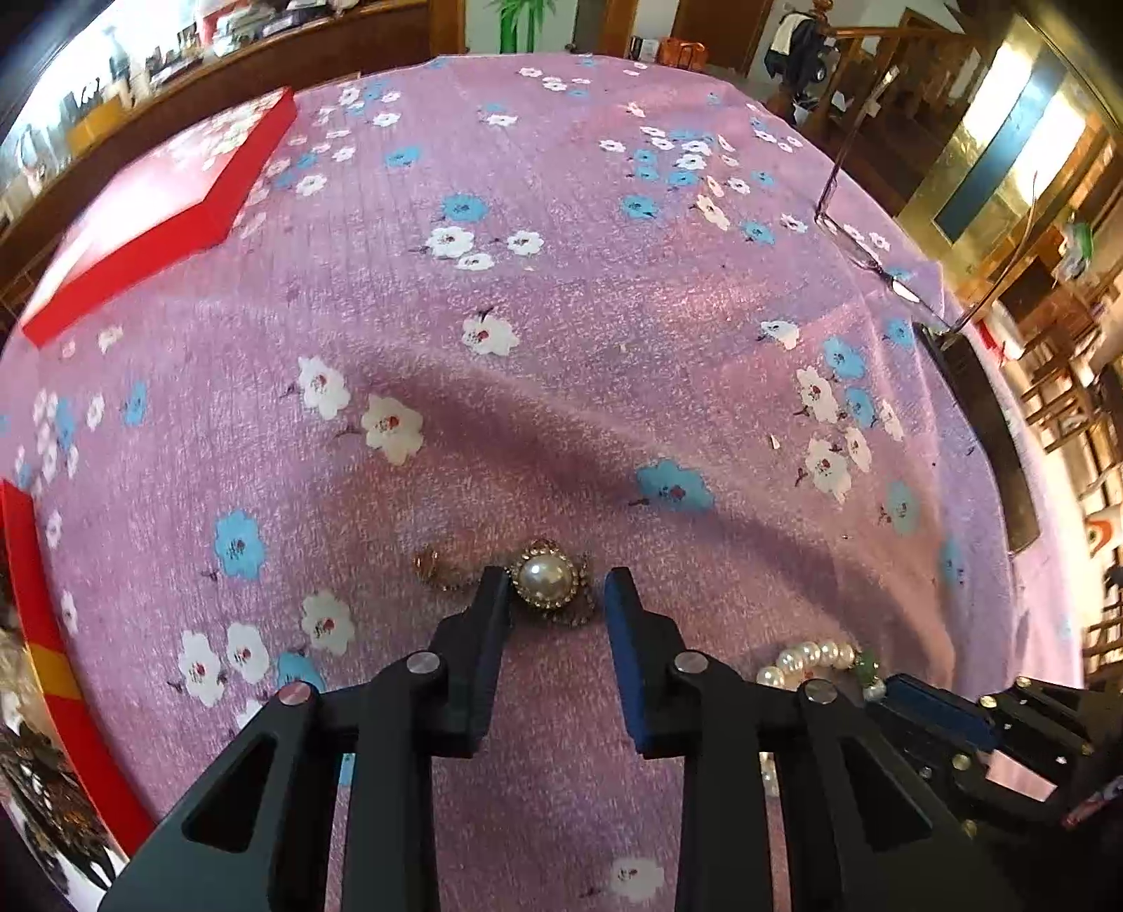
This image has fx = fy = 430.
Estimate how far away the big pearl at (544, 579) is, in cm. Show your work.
Actual size ≈ 1.5 cm
Edge pixels: (542, 604), (548, 553)
Size in the image = √((548 − 542)² + (604 − 553)²) = 51 px
Distance from the camera = focal length × actual size / size in the image = 430 × 1.5 / 51 = 12.6 cm
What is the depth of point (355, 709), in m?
0.07
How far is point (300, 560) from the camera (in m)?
0.12
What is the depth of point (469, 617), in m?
0.10
